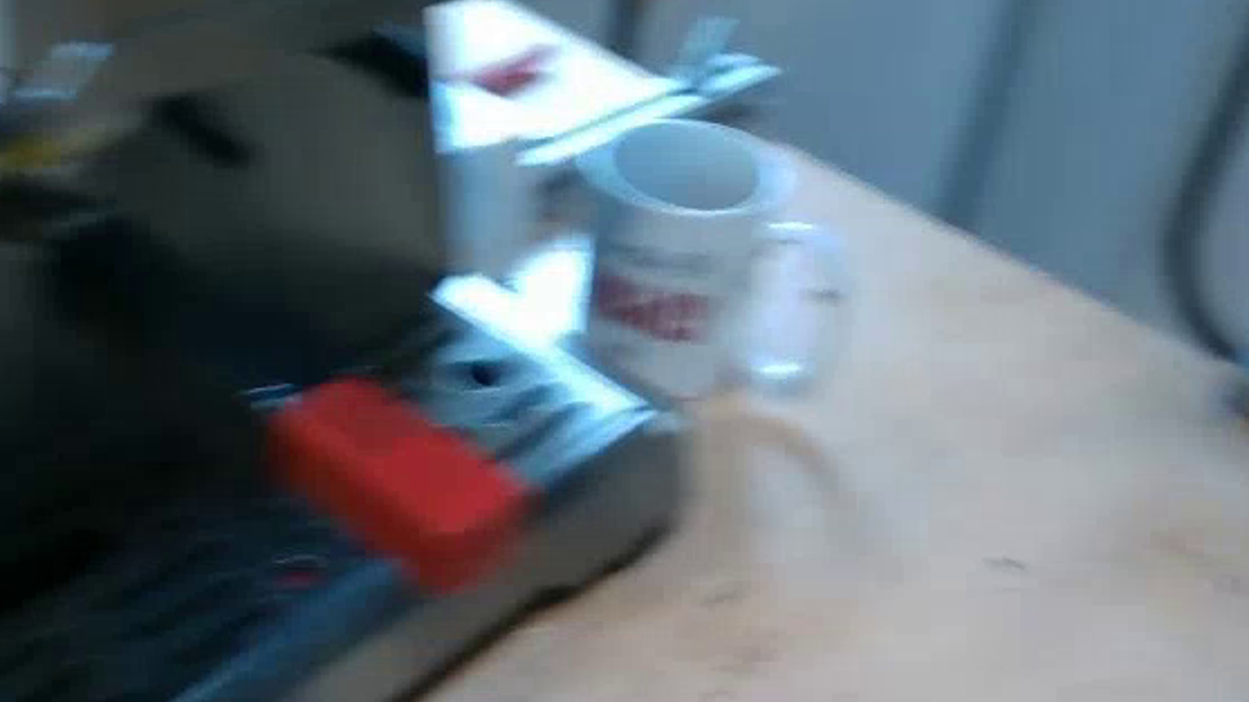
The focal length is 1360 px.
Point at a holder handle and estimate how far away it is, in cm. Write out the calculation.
Location: (400, 481)
Edge pixels: (286, 401), (502, 553)
Apparent span = √((502 − 286)² + (553 − 401)²) = 264 px
Physical span ≈ 5.1 cm
Depth = focal length × physical span / apparent span = 1360 × 5.1 / 264 = 26.3 cm
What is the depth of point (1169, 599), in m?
0.549
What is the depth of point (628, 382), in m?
0.514
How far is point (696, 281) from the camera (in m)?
0.559
